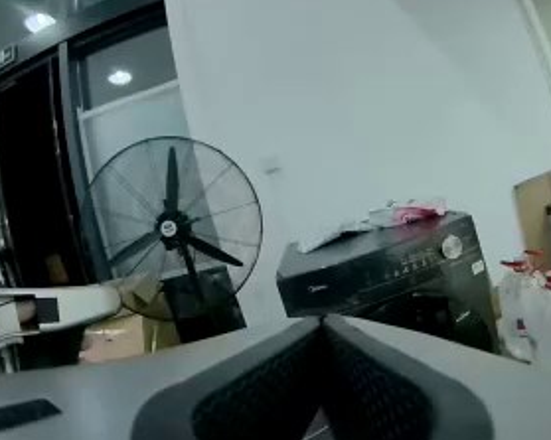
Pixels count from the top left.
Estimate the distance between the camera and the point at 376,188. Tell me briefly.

About 1.46 m from the camera.

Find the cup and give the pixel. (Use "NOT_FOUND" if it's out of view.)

NOT_FOUND

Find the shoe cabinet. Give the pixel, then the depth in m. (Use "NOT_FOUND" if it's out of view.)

NOT_FOUND

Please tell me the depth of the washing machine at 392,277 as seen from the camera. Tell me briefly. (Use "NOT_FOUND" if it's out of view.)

Maybe 0.76 m.

